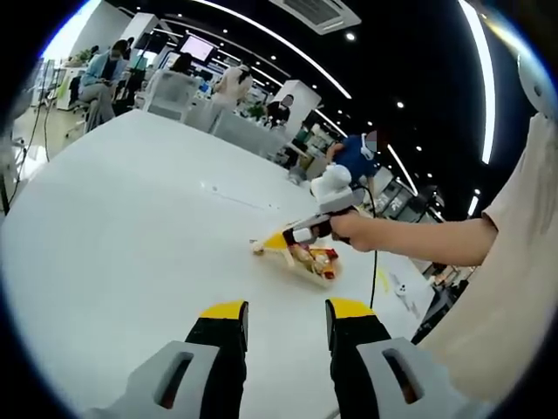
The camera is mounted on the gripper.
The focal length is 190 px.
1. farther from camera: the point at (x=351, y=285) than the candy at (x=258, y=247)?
yes
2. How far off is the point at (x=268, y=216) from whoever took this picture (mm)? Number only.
554
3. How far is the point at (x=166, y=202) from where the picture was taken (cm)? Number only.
33
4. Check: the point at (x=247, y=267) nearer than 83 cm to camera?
yes
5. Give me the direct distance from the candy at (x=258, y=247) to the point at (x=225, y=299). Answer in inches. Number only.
5
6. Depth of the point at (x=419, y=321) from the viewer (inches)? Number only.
22
